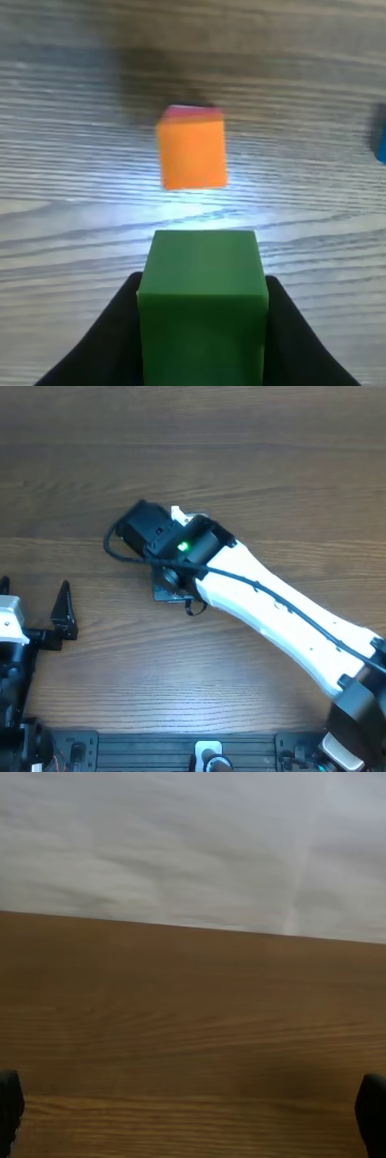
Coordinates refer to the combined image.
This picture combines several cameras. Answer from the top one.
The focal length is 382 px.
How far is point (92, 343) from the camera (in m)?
0.064
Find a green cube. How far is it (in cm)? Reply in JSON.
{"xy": [201, 287], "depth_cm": 7.8}
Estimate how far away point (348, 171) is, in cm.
23.0
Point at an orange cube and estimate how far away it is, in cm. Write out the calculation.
Pixel: (193, 151)
Edges: (159, 149), (224, 144)
Size in pixels = √((224 - 159)² + (149 - 144)²) = 65 px
Real size ≈ 2.8 cm
Depth = focal length × real size / size in pixels = 382 × 2.8 / 65 = 16.5 cm
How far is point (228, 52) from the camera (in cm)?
21.0
